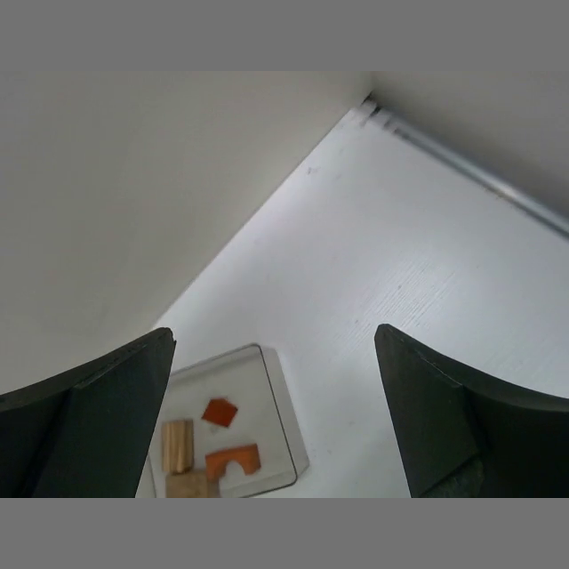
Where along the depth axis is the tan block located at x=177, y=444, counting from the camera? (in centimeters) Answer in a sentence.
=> The tan block located at x=177, y=444 sits 44.9 cm from the camera.
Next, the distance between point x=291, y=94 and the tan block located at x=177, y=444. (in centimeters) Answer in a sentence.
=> Point x=291, y=94 and the tan block located at x=177, y=444 sit about 45.1 cm from each other.
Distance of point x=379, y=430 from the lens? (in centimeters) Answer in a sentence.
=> The estimated depth of point x=379, y=430 from the camera is 40.7 cm.
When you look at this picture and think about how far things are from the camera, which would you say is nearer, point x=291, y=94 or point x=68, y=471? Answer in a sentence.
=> Depth-wise, of point x=291, y=94 and point x=68, y=471, the nearer is point x=68, y=471.
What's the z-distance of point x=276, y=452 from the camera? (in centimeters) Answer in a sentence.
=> The estimated depth of point x=276, y=452 from the camera is 43.7 cm.
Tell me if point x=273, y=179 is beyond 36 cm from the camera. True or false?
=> True
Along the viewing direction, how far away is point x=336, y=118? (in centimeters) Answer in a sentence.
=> By my estimate, point x=336, y=118 is 49.5 cm from the camera.
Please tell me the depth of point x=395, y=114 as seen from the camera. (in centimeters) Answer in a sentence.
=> The estimated depth of point x=395, y=114 from the camera is 48.6 cm.
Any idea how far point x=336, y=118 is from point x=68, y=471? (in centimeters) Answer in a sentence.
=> The direct distance between point x=336, y=118 and point x=68, y=471 works out to 51.6 cm.
